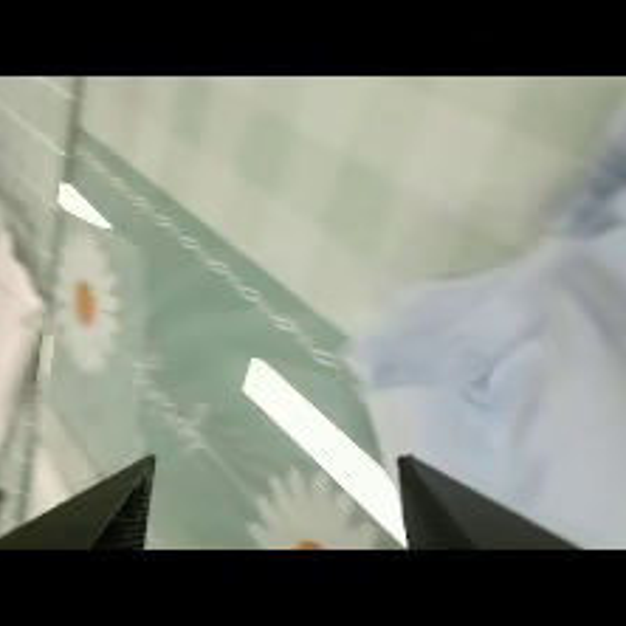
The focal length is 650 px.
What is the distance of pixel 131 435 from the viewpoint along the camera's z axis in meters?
0.555

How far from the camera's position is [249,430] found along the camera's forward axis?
16.84 inches

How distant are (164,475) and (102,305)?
0.547ft

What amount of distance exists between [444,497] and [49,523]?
0.308 feet

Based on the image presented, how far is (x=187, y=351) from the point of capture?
47.7cm

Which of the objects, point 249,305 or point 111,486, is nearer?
point 111,486

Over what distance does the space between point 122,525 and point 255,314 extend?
0.262 meters

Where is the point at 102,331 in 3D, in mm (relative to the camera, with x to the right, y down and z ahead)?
(-192, 17, 581)

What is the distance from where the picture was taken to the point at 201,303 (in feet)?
1.502

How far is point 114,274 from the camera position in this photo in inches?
21.82

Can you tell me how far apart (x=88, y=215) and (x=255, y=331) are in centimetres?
25.6

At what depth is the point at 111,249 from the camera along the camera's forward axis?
0.554 metres

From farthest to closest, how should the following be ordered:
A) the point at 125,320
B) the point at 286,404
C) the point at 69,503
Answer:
the point at 125,320
the point at 286,404
the point at 69,503

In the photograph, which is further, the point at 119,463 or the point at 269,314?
the point at 119,463

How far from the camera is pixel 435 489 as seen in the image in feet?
0.550

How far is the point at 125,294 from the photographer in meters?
0.542

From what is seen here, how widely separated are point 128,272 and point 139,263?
21 millimetres

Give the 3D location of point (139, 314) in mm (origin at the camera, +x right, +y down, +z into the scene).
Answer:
(-143, 1, 527)

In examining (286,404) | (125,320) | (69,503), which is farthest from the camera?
(125,320)

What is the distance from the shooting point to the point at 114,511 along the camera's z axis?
0.489ft

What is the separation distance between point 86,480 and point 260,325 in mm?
339

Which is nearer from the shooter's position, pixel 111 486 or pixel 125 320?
pixel 111 486

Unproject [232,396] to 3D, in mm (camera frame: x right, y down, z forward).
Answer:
(-55, 57, 439)
